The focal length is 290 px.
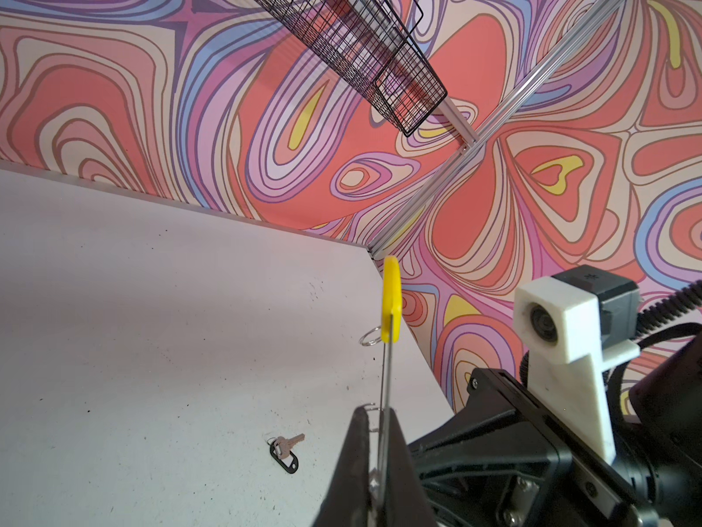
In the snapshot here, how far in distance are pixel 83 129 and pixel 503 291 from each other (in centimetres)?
88.5

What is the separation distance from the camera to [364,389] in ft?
1.953

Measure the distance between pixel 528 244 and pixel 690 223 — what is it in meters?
0.284

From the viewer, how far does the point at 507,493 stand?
0.150 metres

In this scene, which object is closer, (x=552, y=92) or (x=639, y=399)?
(x=639, y=399)

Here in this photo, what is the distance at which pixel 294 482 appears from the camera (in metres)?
0.411

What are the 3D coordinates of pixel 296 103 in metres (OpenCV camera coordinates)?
(-0.102, -0.289, 0.572)

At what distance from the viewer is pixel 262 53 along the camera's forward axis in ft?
1.604

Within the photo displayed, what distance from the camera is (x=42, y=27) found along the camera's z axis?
1.239 ft

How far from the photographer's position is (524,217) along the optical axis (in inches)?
28.65

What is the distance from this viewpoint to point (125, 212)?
0.504 metres

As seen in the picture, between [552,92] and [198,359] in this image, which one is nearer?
[198,359]

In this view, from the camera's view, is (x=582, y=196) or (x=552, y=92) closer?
(x=582, y=196)

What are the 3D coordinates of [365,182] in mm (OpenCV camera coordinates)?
(44, -209, 806)

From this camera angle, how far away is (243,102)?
1.743ft

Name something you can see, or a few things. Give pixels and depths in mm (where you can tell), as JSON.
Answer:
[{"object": "black-tagged key", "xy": [284, 457], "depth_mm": 421}, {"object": "ring", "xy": [364, 341]}]

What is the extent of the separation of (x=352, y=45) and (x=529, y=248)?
0.588m

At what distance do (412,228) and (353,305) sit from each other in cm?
36.0
